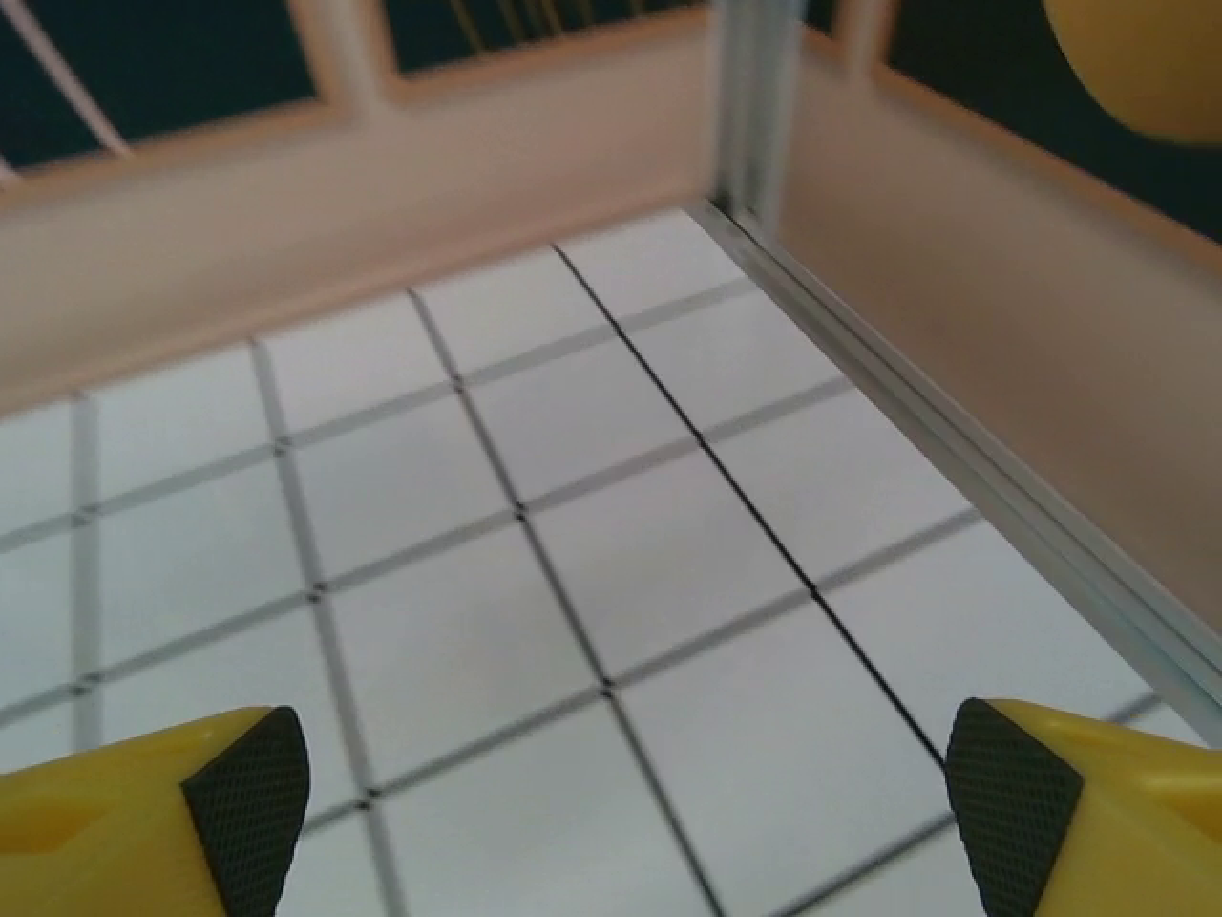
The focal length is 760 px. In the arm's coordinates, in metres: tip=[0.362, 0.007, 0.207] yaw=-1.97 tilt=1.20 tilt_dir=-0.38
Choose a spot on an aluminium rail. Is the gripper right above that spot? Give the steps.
Aluminium rail: pixel (955, 449)
Where the gripper would land: below the image
Error right in the image ~ 0.158 m
Error up in the image ~ 0.222 m
Image right, in the arm's axes = (cos(yaw), sin(yaw)) = (cos(-1.97), sin(-1.97)) = (-0.389, -0.921)
Image up, in the arm's axes = (-sin(yaw), cos(yaw)) = (0.921, -0.389)
Move = error right * image right + error up * image up = 0.158 * (-0.389, -0.921) + 0.222 * (0.921, -0.389) = (0.143, -0.232) m
New position = tip + move = (0.362, 0.007) + (0.143, -0.232) = (0.505, -0.225) m
Length of the move = sqrt(0.143**2 + (-0.232)**2) = 0.273 m
Lined up (within 0.02 m)? 0.273 >= 0.02, so no
